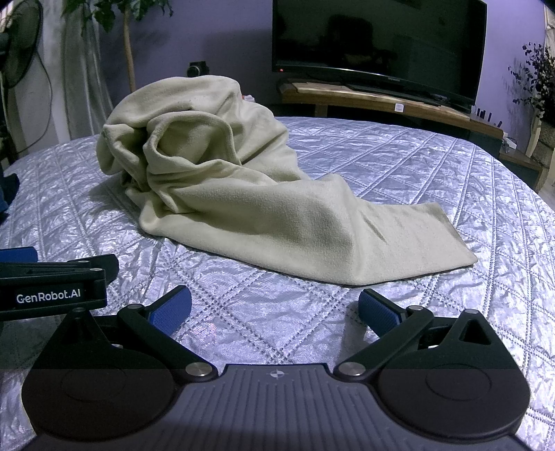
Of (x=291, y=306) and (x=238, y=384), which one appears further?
(x=291, y=306)

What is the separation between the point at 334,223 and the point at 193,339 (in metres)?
0.089

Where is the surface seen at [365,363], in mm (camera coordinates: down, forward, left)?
(33, 60, -23)

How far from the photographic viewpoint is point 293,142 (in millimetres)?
269

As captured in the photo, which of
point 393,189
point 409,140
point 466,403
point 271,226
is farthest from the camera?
point 409,140

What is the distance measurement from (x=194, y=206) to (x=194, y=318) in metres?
0.075

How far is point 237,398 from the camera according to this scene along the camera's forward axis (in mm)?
48

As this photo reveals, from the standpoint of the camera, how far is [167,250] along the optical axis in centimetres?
14.3

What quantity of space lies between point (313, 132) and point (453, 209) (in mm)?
190

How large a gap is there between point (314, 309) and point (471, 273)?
0.100m

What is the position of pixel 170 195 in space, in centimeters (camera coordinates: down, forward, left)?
(-2.8, 16.1, 7.3)

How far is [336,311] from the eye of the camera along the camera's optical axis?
4.47 inches

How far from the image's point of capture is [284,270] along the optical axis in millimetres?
131

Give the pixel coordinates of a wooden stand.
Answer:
[381,100]

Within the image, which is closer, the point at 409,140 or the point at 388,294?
the point at 388,294

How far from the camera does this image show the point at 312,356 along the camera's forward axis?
0.097 m

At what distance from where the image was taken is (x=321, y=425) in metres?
0.040

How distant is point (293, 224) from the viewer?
137mm
